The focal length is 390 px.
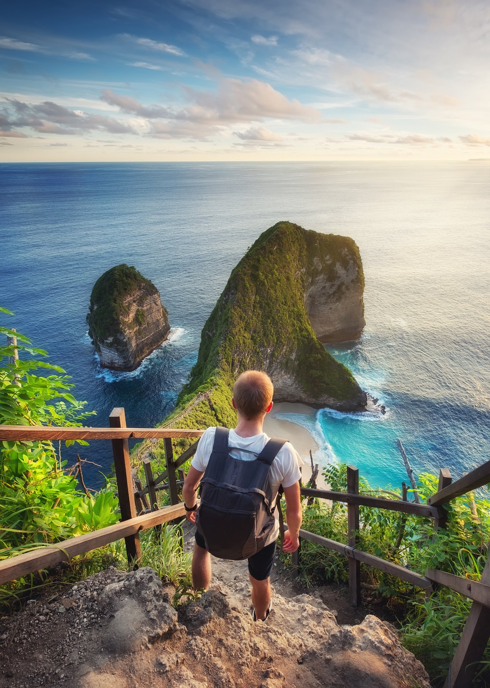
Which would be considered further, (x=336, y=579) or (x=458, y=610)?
(x=336, y=579)

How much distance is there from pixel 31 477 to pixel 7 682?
1.19 metres

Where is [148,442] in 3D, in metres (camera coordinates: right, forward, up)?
(-5.76, 23.41, -5.88)

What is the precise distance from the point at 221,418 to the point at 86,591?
24904 mm

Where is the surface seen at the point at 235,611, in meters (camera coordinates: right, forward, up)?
(-0.08, 2.97, -2.03)

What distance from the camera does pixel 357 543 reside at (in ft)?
13.4

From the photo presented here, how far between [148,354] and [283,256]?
785 inches

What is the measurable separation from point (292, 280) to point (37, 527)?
39659 mm

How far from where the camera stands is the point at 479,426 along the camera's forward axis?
33.5m

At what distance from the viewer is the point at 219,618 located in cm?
286

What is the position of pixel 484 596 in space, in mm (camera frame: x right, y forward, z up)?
(1290, 2113, -1362)

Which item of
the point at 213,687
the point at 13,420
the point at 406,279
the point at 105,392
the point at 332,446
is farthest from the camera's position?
the point at 406,279

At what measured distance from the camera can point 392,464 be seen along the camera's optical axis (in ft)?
97.8

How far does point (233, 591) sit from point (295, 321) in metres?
35.5

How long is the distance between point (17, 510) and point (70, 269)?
7932 centimetres

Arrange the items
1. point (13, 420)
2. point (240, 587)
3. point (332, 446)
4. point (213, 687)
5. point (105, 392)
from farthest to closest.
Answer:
1. point (105, 392)
2. point (332, 446)
3. point (240, 587)
4. point (13, 420)
5. point (213, 687)

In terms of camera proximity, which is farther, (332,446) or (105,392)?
(105,392)

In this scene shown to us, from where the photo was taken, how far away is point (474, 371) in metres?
41.9

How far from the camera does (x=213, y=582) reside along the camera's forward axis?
3.48 metres

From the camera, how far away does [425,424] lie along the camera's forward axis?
112 feet

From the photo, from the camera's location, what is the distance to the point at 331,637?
2.81 meters

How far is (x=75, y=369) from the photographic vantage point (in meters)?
42.6

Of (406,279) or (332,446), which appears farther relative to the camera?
(406,279)
